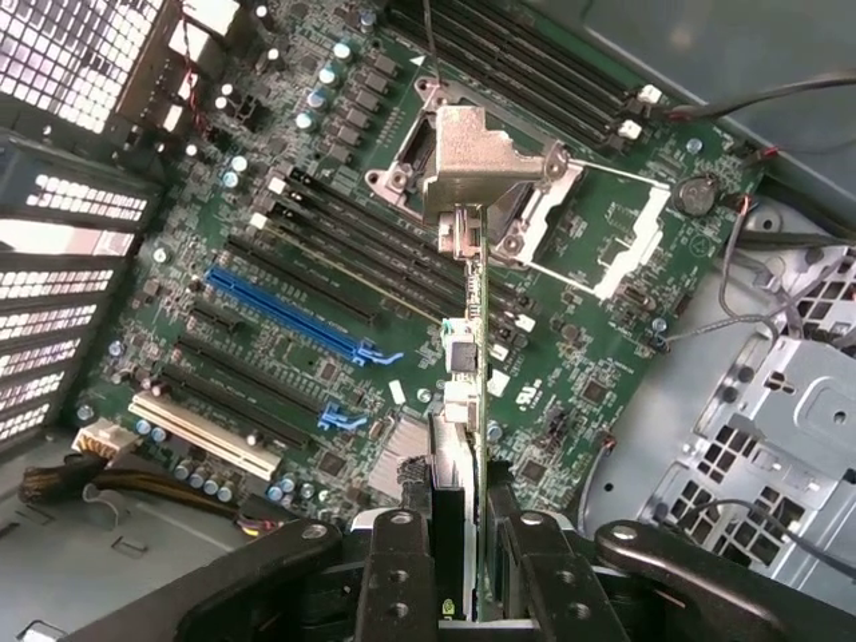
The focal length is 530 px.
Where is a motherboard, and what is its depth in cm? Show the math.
Pixel: (272, 367)
Endpoints: (179, 155), (636, 387)
Span in the image = sqrt((636 - 179)^2 + (387 - 155)^2) = 513 px
Real span ≈ 28.8 cm
Distance = focal length * real span / span in the image = 530 * 28.8 / 513 = 29.8 cm
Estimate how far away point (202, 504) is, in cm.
29.8
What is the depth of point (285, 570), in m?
0.091
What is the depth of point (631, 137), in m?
0.274
